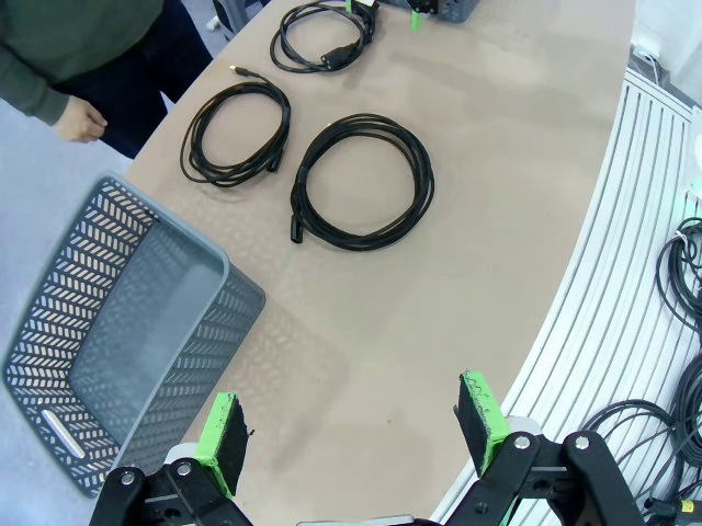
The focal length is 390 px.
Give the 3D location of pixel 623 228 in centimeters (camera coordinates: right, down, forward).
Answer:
(45.0, -9.3, 56.4)

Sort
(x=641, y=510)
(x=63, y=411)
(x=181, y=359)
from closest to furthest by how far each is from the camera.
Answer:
(x=181, y=359) < (x=63, y=411) < (x=641, y=510)

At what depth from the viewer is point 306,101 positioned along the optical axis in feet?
1.63

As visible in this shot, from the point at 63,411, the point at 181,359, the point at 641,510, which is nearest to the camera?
the point at 181,359

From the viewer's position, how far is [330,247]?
44.8 centimetres

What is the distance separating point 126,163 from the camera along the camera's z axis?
1.50 m

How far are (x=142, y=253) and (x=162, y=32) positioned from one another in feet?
1.75

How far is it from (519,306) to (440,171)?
18.3 centimetres

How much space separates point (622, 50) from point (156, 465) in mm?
905

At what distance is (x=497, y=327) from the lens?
0.41 meters

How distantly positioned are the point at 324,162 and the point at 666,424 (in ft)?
2.21

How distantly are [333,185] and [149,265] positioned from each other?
0.26 metres

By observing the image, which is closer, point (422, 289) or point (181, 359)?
point (181, 359)

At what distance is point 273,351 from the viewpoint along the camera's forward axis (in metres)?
0.43

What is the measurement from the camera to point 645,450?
0.49 m

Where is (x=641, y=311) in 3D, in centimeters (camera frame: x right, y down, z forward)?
(46.5, 4.7, 53.6)

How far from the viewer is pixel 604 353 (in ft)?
1.75

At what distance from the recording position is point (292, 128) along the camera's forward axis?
488 mm

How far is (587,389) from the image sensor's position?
525 millimetres

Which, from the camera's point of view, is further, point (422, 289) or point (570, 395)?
point (570, 395)

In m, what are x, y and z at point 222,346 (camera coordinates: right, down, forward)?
(-0.140, 0.065, 0.388)

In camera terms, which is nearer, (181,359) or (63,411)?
(181,359)

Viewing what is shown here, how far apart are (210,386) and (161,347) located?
8.7 centimetres
